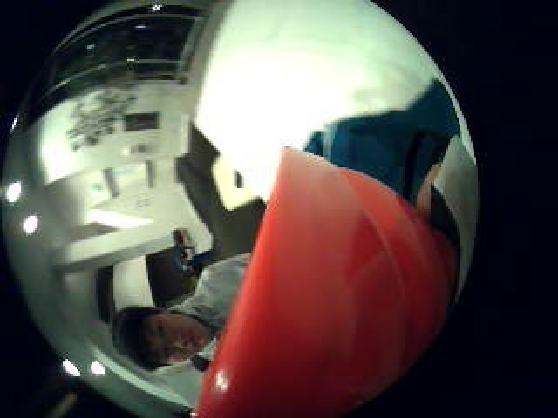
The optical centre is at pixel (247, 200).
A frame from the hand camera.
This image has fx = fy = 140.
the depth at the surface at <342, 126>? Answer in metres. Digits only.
0.158
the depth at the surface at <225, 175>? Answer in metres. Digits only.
1.113
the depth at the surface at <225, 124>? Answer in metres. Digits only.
0.454
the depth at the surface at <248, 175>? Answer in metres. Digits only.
0.416
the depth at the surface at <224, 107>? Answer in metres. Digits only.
0.439
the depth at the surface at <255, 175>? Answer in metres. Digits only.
0.390
